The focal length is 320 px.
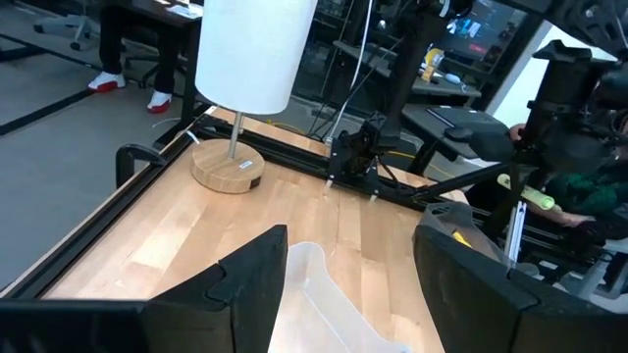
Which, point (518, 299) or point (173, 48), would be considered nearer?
point (518, 299)

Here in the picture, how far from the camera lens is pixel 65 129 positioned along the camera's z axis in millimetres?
1783

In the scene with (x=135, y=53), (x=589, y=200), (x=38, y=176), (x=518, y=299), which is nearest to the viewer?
(x=518, y=299)

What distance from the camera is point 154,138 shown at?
1.990 m

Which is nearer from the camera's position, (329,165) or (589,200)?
(329,165)

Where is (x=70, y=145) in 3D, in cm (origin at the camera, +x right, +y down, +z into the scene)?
(-133.2, -18.4, 169.6)

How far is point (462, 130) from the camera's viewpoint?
1108mm

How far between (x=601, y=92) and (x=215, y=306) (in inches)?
19.32

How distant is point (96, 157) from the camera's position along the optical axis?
1.683m

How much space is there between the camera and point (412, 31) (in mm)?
550

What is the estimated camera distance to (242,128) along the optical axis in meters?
0.756

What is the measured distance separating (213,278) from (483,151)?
467 mm

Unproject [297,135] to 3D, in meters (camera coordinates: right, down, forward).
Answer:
(-0.051, -0.118, 0.856)

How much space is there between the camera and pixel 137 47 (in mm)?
2698

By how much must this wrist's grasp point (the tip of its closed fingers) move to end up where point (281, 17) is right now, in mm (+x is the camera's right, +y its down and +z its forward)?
(-57, -234, 307)

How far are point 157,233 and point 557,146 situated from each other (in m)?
0.566

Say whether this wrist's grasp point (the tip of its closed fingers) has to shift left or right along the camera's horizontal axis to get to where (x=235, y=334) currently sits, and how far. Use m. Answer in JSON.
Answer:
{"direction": "left", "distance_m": 0.026}

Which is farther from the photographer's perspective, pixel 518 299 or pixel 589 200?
pixel 589 200

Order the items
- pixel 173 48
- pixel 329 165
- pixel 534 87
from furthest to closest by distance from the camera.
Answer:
pixel 534 87 → pixel 173 48 → pixel 329 165

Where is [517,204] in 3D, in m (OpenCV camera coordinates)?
(0.454, 0.056, 0.712)

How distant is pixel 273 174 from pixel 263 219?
0.473 ft

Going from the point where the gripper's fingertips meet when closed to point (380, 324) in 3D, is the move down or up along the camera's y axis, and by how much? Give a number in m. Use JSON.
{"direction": "down", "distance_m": 0.194}

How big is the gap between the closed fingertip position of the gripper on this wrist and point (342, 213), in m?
0.548

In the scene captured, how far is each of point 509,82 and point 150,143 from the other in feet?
10.668

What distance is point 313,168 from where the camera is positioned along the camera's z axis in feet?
2.403

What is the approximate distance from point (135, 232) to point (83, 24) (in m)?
3.233

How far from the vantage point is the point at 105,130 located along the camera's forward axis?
189.3 centimetres
